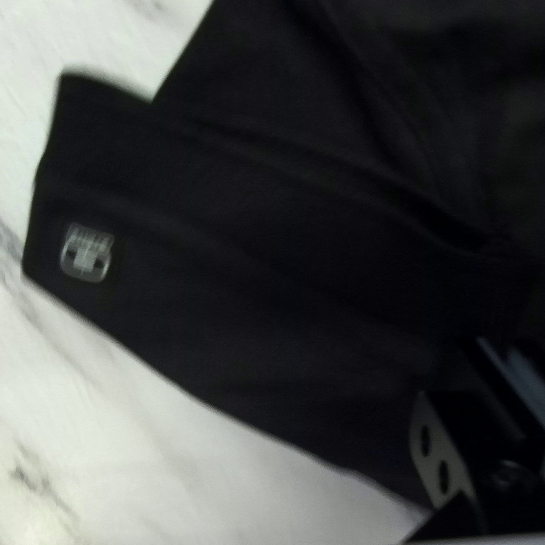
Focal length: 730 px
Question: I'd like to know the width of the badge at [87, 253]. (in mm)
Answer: It's about 18 mm across.

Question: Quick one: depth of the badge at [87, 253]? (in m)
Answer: Roughly 0.24 m.

